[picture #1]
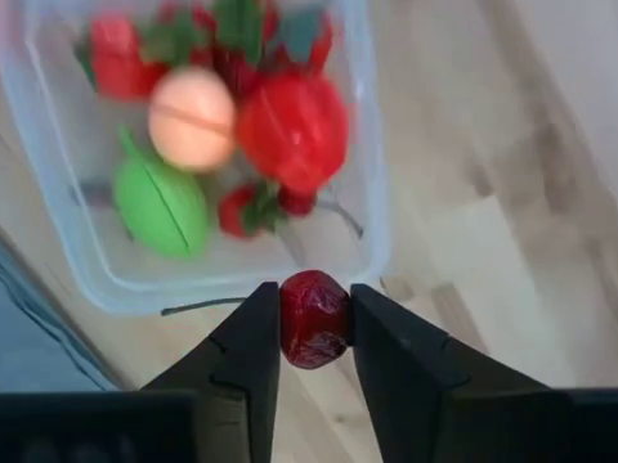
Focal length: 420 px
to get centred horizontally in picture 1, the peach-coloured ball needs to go right.
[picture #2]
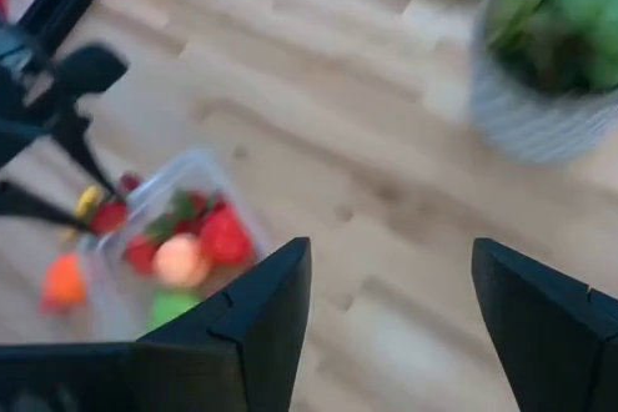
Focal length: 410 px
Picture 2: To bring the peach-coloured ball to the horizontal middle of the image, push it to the right.
